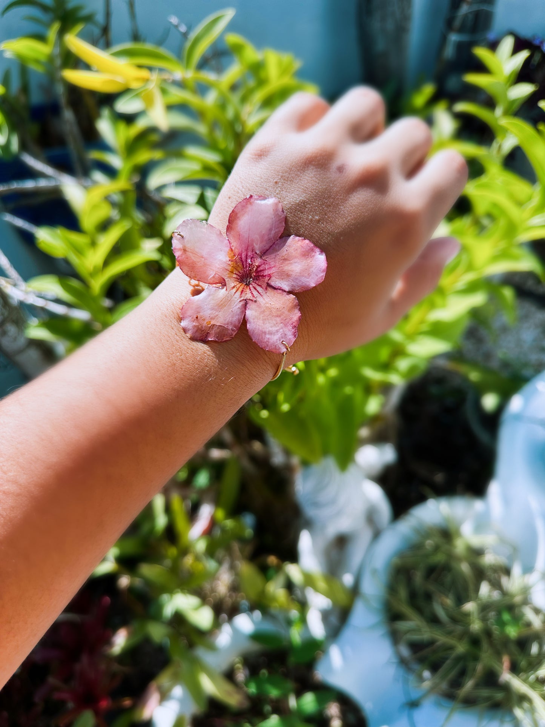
Q: Tell me how wide the flower bracelet at 246,276 is. Reply in plain English.
A: It measures about 56 millimeters.
Q: Could you estimate how far the flower bracelet at 246,276 is from the camera? Reply in plain English.
A: The camera is 293 millimeters from the flower bracelet at 246,276.
